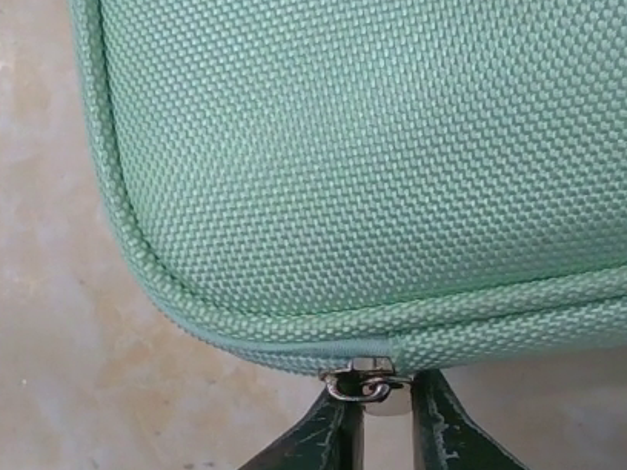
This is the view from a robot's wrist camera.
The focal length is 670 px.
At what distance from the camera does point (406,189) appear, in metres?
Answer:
0.105
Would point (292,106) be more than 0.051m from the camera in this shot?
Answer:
yes
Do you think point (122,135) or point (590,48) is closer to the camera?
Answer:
point (590,48)
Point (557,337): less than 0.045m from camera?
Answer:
no
